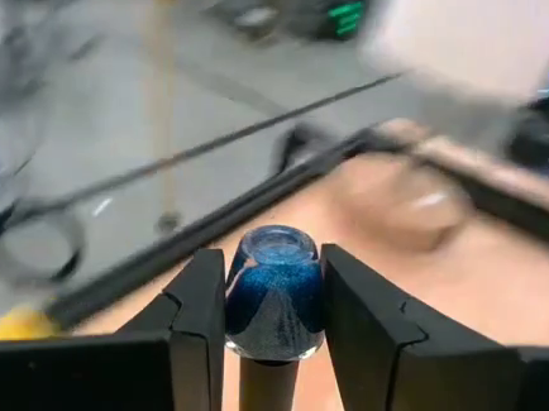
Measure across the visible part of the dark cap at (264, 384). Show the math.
Actual size ~ 1.4 cm
Edge pixels: (239, 383), (293, 387)
Apparent size = sqrt((293 - 239)**2 + (387 - 383)**2) = 54 px
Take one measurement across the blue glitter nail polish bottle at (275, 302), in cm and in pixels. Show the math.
Actual size ~ 3.3 cm
Edge pixels: (275, 224), (275, 361)
Apparent size = 361 - 224 = 137 px
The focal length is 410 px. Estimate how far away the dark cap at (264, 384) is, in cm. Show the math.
Depth = focal length * actual size / apparent size = 410 * 1.4 / 54 = 10.6 cm
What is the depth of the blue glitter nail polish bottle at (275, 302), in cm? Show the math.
Depth = focal length * actual size / apparent size = 410 * 3.3 / 137 = 9.9 cm
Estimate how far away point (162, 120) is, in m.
2.335
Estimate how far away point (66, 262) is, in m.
1.362
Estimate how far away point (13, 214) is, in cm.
137.4
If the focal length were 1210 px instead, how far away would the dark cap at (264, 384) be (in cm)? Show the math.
Depth = focal length * actual size / apparent size = 1210 * 1.4 / 54 = 31.4 cm
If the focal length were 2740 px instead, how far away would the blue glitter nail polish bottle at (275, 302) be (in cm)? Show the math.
Depth = focal length * actual size / apparent size = 2740 * 3.3 / 137 = 66.0 cm
